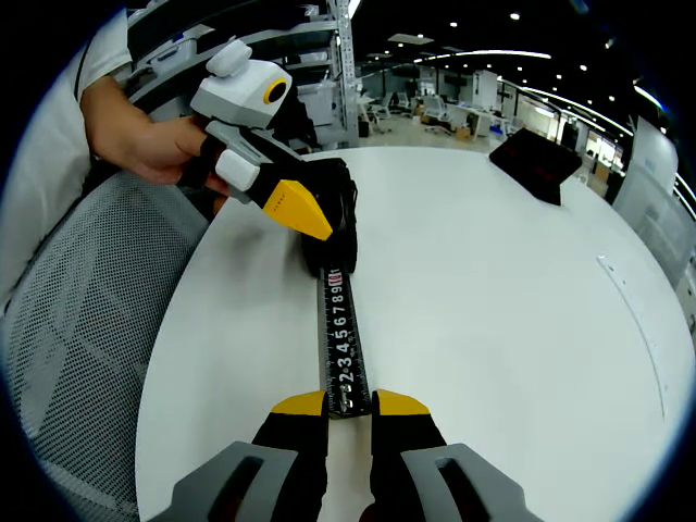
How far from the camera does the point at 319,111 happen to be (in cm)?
101.9

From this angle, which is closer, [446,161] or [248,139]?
[248,139]

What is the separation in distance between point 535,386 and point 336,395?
143 mm

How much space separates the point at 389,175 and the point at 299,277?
9.98 inches

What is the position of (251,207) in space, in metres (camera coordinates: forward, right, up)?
(0.324, -0.156, 0.107)

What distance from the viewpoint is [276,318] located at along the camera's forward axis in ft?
0.58

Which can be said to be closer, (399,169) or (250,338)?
(250,338)

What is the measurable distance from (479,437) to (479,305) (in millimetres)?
105

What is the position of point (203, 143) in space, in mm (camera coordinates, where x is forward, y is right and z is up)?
(133, -118, 106)

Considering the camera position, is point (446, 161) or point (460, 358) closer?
point (460, 358)

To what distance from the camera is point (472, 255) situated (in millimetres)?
207

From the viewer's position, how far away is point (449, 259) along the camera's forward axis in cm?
20.6

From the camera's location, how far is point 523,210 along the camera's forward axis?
26.8 cm

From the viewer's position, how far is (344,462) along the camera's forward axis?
100 mm

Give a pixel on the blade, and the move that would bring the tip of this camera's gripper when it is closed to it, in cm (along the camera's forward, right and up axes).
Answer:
(339,348), offset (0.6, -1.1, 1.9)

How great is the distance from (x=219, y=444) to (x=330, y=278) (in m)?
0.15

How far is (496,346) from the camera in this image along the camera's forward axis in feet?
0.46

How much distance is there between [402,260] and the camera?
0.694 ft
